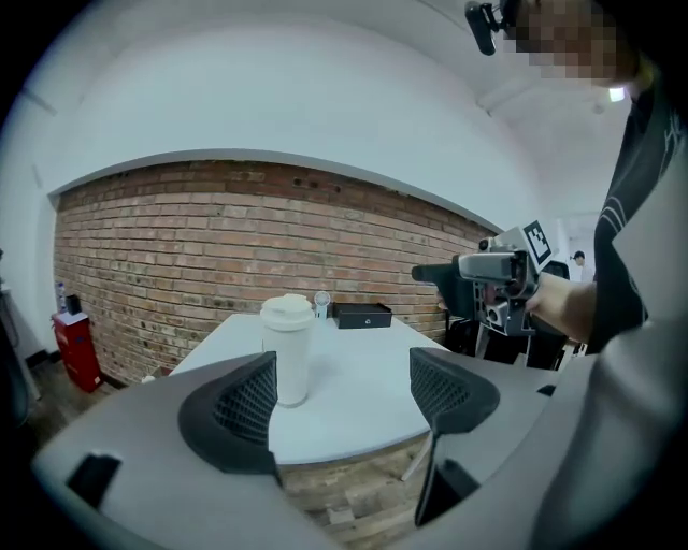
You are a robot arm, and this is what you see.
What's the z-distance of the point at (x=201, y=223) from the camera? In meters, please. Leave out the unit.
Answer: 0.563
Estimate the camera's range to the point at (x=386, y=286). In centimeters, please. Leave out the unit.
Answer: 83.4
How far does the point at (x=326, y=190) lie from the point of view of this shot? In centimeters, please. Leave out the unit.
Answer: 70.9
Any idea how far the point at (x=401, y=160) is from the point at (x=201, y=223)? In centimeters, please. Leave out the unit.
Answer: 96.1
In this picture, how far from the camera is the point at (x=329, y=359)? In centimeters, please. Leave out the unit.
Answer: 42.1
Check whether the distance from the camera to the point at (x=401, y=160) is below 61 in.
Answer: Yes
